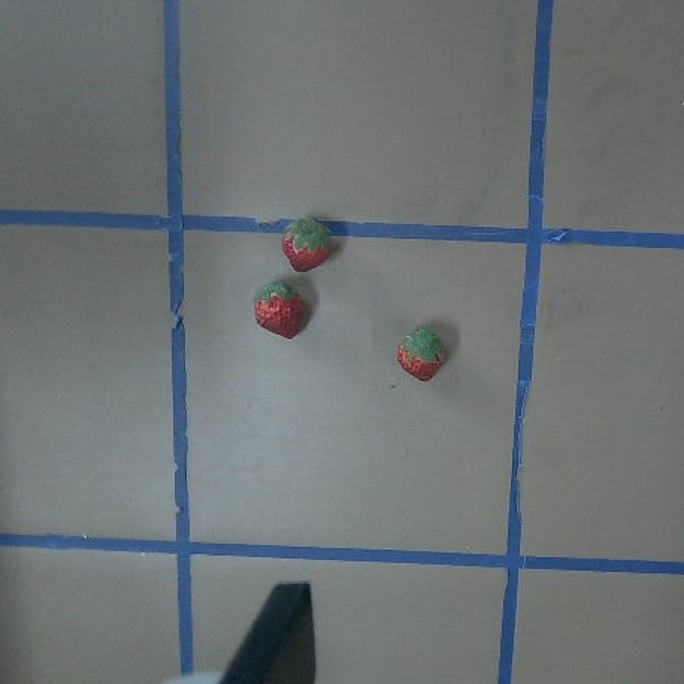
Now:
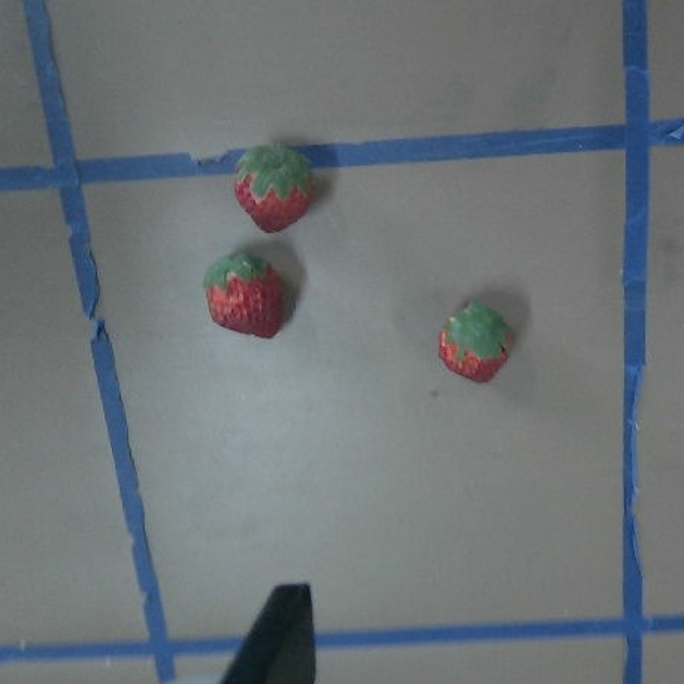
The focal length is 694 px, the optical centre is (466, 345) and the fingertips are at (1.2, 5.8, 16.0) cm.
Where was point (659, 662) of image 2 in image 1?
[529, 590]
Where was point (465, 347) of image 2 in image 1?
[413, 353]
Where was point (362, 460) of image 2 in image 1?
[340, 426]
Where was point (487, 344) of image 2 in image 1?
[427, 353]
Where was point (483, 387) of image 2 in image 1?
[424, 384]
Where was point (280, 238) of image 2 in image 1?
[304, 275]
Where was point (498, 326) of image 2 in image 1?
[436, 342]
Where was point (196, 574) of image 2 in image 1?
[216, 496]
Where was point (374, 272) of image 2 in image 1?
[362, 303]
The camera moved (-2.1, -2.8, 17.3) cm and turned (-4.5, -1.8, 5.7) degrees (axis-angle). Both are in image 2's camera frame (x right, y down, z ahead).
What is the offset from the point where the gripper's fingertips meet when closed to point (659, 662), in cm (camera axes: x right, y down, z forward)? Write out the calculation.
In image 1: (529, 590)
Lens distortion: small
With the camera's turn undone = (529, 590) rotated by (4.5, 1.8, -5.7) degrees = (570, 523)
Parallax in y = 523 - 662 = -139 px
Pixels from centre = 523 - 345 = 178 px
Depth = (focal length · move down - pixels from centre · move ahead) / parallax = (694 · (-2.8) - 178 · 17.3) / (-139) = (-1943.2 - 3079.4) / (-139) = -5022.6 / (-139) = 36.1 cm
Right of the camera = (x - centre x) · depth / focal length = (659 - 466) · 36.1 / 694 = 10.0 cm
Down from the camera = (y - centre y) · depth / focal length = (662 - 345) · 36.1 / 694 = 16.5 cm
From the fingertips = (right, down, depth) - fingertips = (10.0, 16.5, 36.1) - (1.2, 5.8, 16.0) = (8.8, 10.7, 20.1) cm
Between the fingers? no
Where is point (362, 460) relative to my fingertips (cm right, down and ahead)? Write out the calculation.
In image 1: (340, 426)
Lens distortion: small
With the camera's turn undone = (340, 426) rotated by (4.5, 1.8, -5.7) degrees = (369, 382)
Parallax in y = 382 - 460 = -78 px
Pixels from centre = 382 - 345 = 37 px
Depth = (focal length · move down - pixels from centre · move ahead) / parallax = (694 · (-2.8) - 37 · 17.3) / (-78) = (-1943.2 - 640.1) / (-78) = -2583.3 / (-78) = 33.1 cm
Right of the camera = (x - centre x) · depth / focal length = (362 - 466) · 33.1 / 694 = -5.0 cm
Down from the camera = (y - centre y) · depth / focal length = (460 - 345) · 33.1 / 694 = 5.5 cm
From the fingertips = (right, down, depth) - fingertips = (-5.0, 5.5, 33.1) - (1.2, 5.8, 16.0) = (-6.2, -0.3, 17.1) cm
Between the fingers? no
